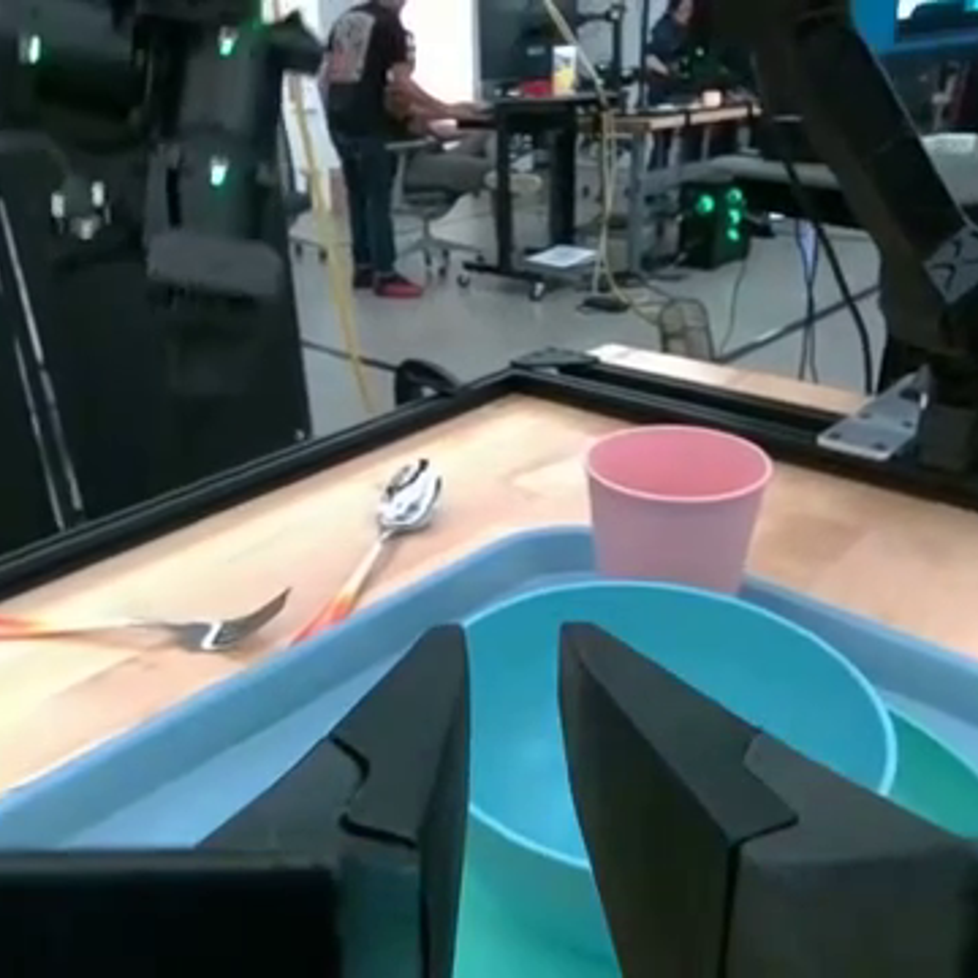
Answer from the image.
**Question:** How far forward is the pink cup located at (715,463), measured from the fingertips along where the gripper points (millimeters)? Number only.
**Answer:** 300

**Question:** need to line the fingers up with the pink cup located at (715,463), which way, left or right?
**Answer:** right

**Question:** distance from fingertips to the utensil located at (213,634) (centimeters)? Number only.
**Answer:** 40

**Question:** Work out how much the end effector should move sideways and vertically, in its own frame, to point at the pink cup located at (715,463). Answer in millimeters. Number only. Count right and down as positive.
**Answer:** [127, 71]

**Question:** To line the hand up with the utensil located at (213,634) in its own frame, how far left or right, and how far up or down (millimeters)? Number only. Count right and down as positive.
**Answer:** [-127, 181]

